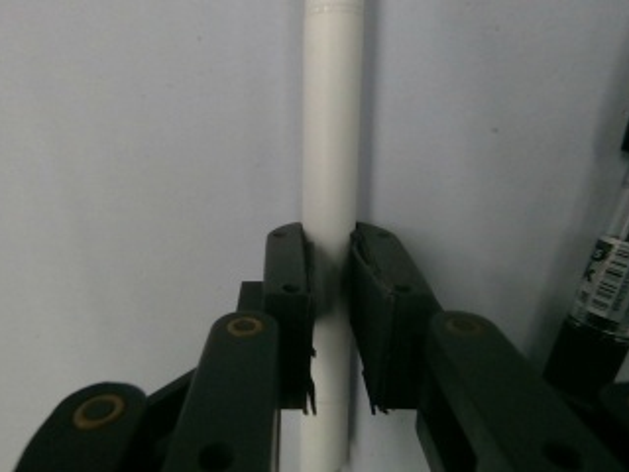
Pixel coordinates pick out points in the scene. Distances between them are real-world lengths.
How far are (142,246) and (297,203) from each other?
0.179ft

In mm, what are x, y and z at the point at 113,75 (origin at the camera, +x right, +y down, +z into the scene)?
(-61, -48, 123)

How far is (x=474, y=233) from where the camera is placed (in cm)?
10.4

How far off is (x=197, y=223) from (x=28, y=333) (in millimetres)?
92

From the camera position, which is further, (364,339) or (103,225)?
(103,225)

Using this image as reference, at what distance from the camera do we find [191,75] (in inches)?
4.58

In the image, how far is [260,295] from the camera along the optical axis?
0.283ft

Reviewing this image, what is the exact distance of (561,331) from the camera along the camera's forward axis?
3.85 inches

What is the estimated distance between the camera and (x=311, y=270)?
93 millimetres

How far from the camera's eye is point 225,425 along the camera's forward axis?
0.051 metres

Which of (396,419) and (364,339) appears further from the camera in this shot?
(396,419)

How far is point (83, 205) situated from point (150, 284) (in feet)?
0.115

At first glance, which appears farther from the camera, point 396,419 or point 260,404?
point 396,419

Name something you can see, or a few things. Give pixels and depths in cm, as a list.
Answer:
- white pen (333, 118): 8.6 cm

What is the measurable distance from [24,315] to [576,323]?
0.583ft

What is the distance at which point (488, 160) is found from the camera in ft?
0.329

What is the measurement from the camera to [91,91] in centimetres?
12.7

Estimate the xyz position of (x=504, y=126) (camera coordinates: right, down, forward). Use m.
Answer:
(0.042, -0.024, 0.098)
